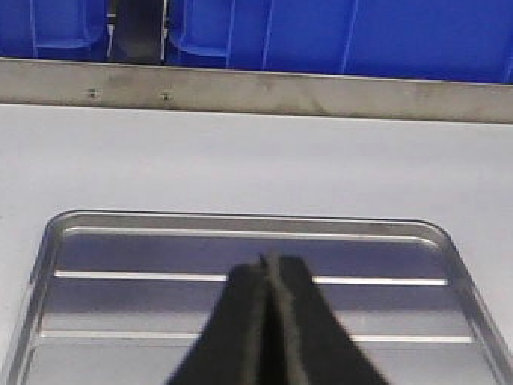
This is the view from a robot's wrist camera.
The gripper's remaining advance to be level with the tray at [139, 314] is 22 centimeters.
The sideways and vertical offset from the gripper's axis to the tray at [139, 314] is 6 centimeters to the left and 15 centimeters down.
